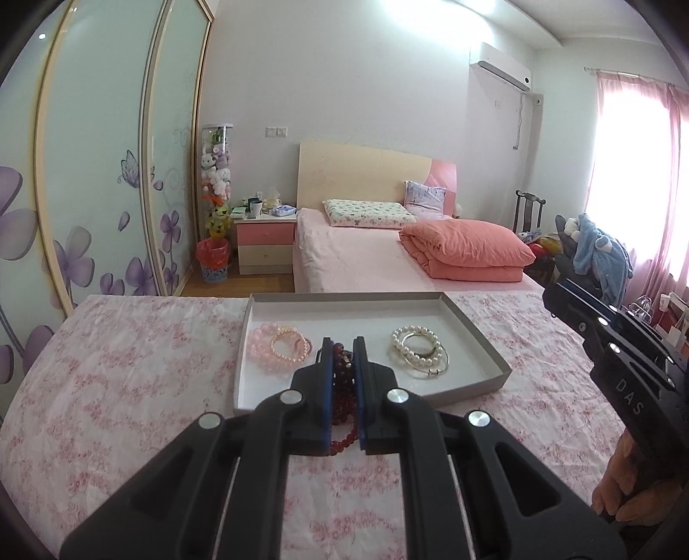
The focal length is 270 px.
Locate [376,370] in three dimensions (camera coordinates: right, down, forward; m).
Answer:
(0.012, 0.033, 0.092)

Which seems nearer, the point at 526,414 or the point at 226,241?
the point at 526,414

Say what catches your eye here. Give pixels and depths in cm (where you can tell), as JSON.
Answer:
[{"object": "pink bed", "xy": [366, 258], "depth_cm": 140.5}, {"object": "shallow white tray", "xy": [473, 331], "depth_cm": 36.1}, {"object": "folded quilt", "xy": [469, 247], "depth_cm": 121.0}, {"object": "floral tablecloth", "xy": [128, 387], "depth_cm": 22.1}, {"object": "nightstand", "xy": [262, 241], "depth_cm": 189.6}, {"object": "gold bangle", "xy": [420, 351]}]

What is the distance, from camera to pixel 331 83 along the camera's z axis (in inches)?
68.25

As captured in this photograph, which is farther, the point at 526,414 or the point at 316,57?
the point at 316,57

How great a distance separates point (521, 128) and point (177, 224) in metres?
3.601

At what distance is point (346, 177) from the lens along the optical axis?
2.077m

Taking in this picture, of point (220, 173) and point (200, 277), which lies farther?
point (200, 277)

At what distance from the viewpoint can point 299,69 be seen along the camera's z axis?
5.316ft

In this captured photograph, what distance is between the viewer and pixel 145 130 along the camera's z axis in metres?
0.914

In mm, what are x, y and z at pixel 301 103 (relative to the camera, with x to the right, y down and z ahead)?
(-337, -1438, 1775)

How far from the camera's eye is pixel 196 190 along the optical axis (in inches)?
72.96

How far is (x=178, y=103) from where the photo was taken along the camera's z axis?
123.5 centimetres

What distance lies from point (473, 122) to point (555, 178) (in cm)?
113.1

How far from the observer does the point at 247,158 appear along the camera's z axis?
74.76 inches

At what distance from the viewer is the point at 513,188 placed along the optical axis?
100.34 inches

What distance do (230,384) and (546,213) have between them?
3.223 meters

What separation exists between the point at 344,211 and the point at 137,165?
1.401 meters
